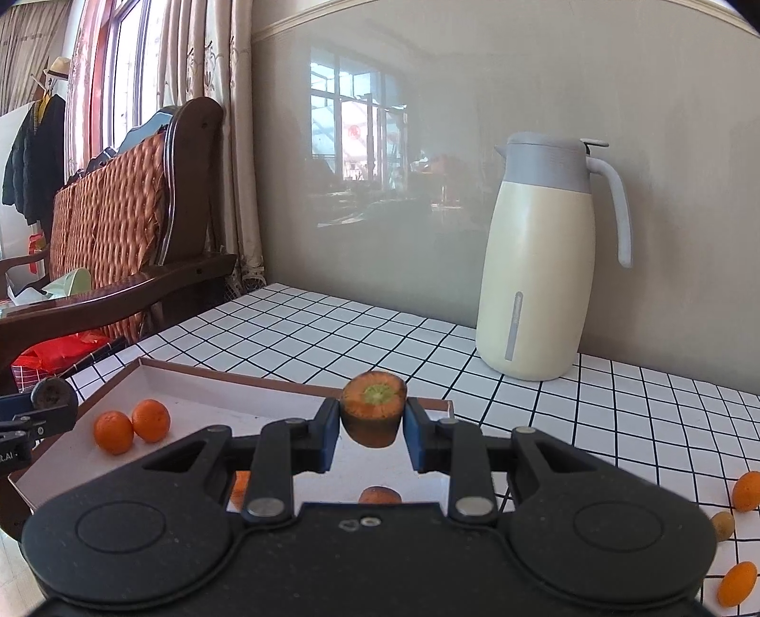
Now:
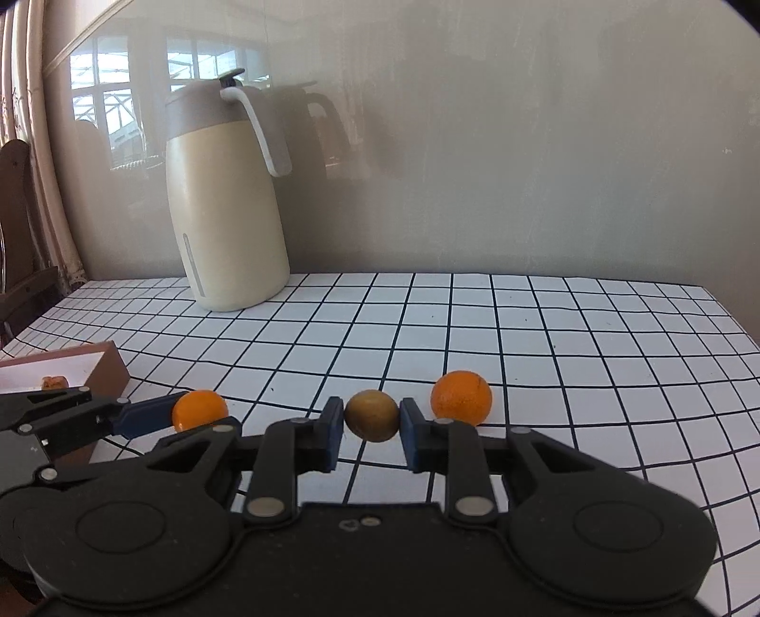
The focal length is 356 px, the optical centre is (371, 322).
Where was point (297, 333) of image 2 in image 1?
[612, 420]
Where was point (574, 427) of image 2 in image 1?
out of view
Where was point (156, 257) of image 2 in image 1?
[385, 285]
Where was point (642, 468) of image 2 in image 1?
out of view
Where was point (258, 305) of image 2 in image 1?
[554, 381]
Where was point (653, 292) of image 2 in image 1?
out of view
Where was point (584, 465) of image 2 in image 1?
on the gripper
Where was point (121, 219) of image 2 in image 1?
[344, 230]
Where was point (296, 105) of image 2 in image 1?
[606, 186]
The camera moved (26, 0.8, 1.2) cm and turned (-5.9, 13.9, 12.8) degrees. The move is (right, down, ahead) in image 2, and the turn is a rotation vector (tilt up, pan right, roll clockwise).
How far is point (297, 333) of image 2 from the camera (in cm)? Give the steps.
In image 1: (612, 420)
Lens distortion: too large to triangulate
Estimated depth ≈ 34.9 cm
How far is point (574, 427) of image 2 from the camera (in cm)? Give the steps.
In image 1: out of view, so can't triangulate
Estimated depth ≈ 20.7 cm
